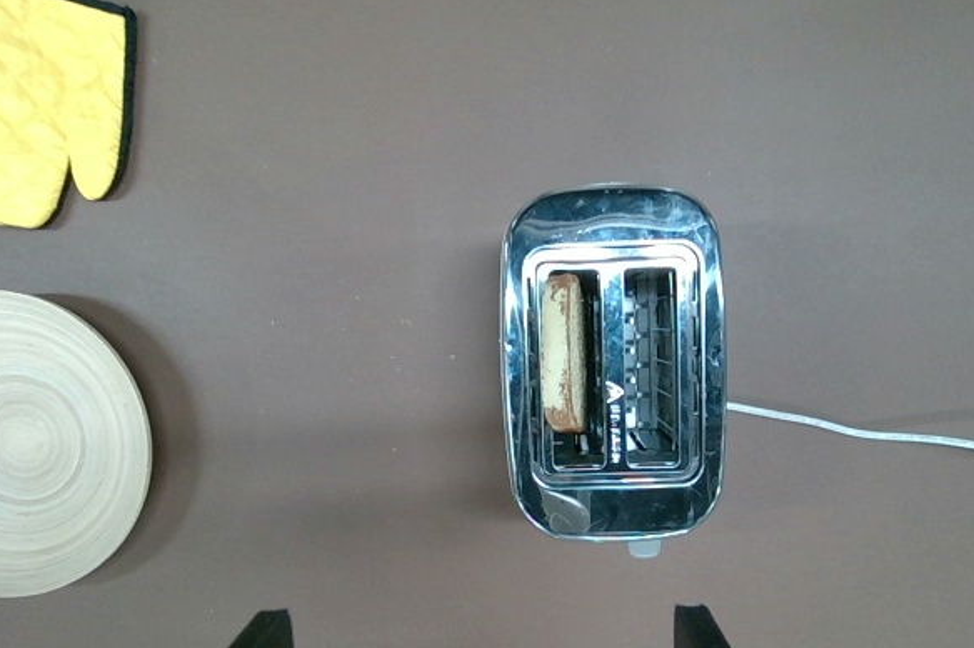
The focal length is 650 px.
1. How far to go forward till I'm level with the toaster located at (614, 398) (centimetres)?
Something like 28.7 cm.
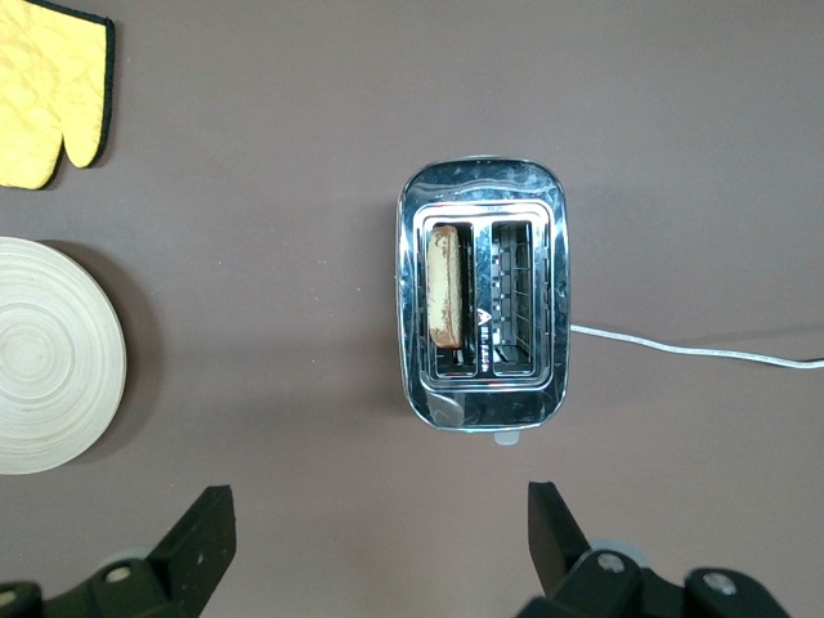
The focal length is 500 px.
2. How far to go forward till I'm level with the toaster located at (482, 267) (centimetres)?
Something like 28.9 cm.
